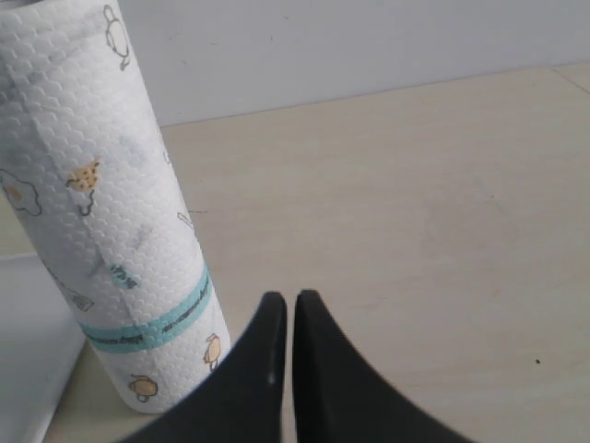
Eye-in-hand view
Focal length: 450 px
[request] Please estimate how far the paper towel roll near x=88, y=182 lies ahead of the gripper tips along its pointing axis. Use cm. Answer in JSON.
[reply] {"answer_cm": 9.9}
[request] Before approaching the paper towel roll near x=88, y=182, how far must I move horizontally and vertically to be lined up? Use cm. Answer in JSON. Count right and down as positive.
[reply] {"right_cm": -9.2, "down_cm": -0.7}
